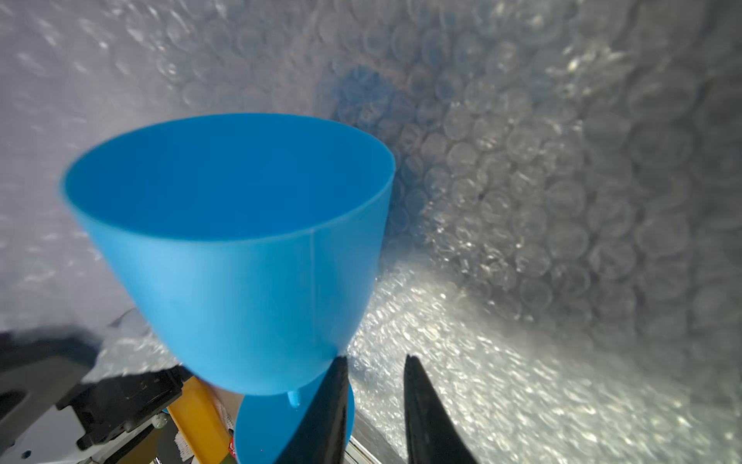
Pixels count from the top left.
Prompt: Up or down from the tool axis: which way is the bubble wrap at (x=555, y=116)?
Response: up

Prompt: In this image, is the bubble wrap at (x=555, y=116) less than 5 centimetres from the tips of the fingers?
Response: no

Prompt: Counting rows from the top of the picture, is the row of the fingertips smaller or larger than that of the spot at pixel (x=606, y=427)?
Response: smaller

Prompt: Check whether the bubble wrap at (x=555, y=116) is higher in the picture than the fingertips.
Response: yes

